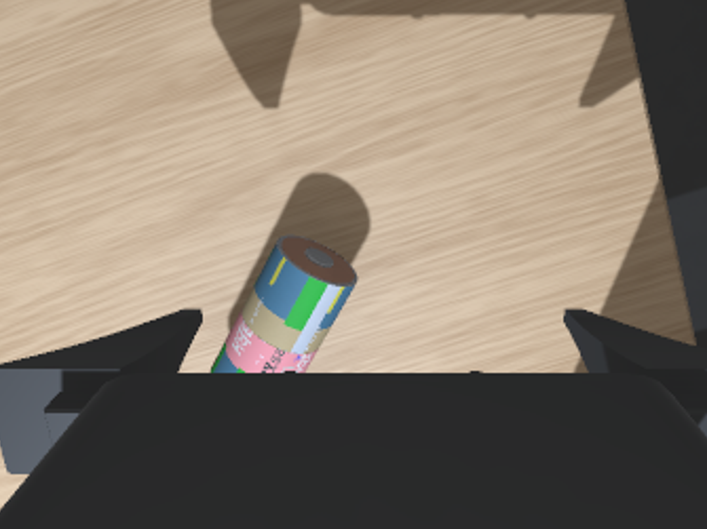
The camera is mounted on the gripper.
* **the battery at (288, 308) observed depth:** 7.2 inches
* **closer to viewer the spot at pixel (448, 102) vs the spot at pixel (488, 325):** The spot at pixel (448, 102)
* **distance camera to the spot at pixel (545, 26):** 6.8 inches
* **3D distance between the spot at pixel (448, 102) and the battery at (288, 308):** 3.7 inches
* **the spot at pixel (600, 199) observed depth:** 7.7 inches
